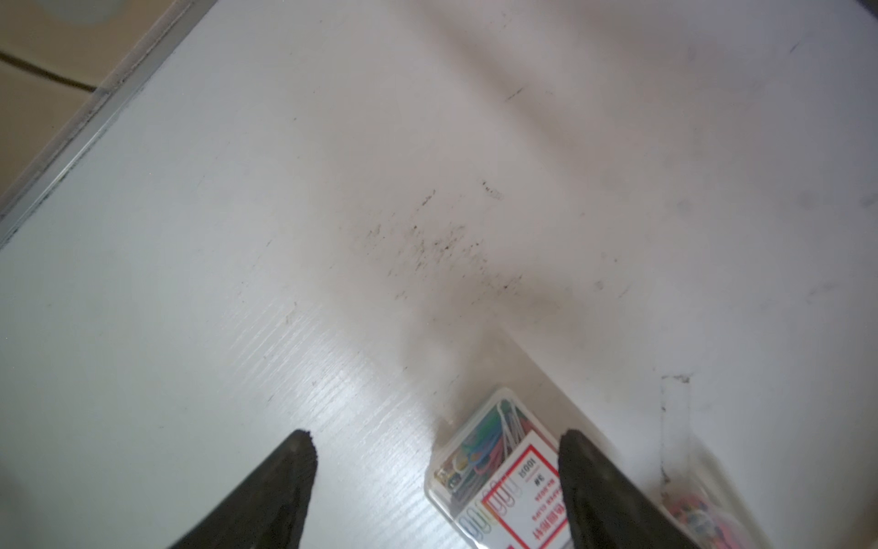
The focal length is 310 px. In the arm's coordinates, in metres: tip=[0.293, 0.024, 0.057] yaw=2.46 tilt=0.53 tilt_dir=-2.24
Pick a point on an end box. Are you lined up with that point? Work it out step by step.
End box: at (504, 475)
Spot straight below the gripper: (439, 394)
Error right in the image ≈ 0.026 m
Error up in the image ≈ -0.023 m
Image right, in the arm's axes = (cos(yaw), sin(yaw)) = (cos(2.46), sin(2.46)) = (-0.777, 0.630)
Image up, in the arm's axes = (-sin(yaw), cos(yaw)) = (-0.630, -0.777)
Move = error right × image right + error up × image up = 0.026 × (-0.777, 0.630) + (-0.023) × (-0.630, -0.777) = (-0.006, 0.034) m
Goal = tip + move = (0.293, 0.024) + (-0.006, 0.034) = (0.287, 0.058) m
Length of the move = √((-0.006)² + 0.034²) = 0.035 m
Lined up (within 0.02 m)? 0.035 ≥ 0.02, so no
